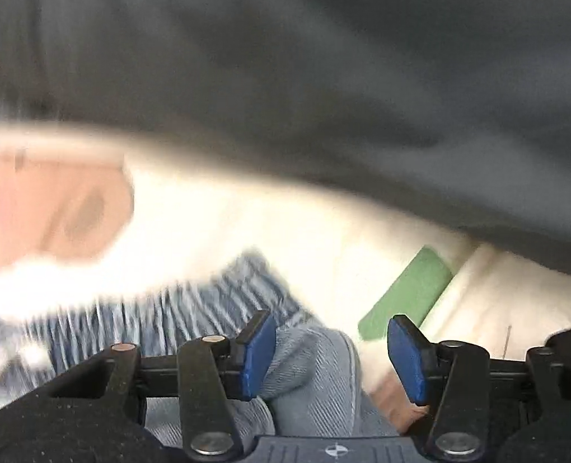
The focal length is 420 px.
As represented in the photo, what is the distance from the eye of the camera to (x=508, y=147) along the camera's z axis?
0.14 m

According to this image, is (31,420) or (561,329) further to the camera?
(561,329)

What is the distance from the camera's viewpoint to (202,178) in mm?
250

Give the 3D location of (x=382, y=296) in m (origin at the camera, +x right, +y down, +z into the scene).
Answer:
(0.048, 0.032, 0.202)

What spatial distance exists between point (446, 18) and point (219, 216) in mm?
161

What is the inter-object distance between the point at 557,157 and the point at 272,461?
0.14m

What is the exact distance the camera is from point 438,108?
144 millimetres

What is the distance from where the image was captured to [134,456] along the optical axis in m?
0.05

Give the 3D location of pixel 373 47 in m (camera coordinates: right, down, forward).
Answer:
(0.031, -0.067, 0.139)

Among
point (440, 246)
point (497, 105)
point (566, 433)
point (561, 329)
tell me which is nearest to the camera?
point (566, 433)

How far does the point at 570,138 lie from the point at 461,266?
9.9 centimetres

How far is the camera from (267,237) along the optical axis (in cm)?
22.3

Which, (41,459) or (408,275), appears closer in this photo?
(41,459)

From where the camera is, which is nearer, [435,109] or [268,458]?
[268,458]

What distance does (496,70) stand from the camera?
122mm

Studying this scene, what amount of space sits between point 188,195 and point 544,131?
19.2 cm

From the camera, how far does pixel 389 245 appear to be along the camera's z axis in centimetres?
21.2

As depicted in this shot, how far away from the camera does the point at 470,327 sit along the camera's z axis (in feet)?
0.61

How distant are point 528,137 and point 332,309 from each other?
12.0 centimetres

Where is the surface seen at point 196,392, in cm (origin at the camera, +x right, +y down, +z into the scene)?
(-1.8, 3.1, 7.5)

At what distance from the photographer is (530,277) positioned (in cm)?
18.5

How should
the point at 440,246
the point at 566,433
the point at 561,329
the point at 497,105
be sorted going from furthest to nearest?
1. the point at 440,246
2. the point at 561,329
3. the point at 497,105
4. the point at 566,433
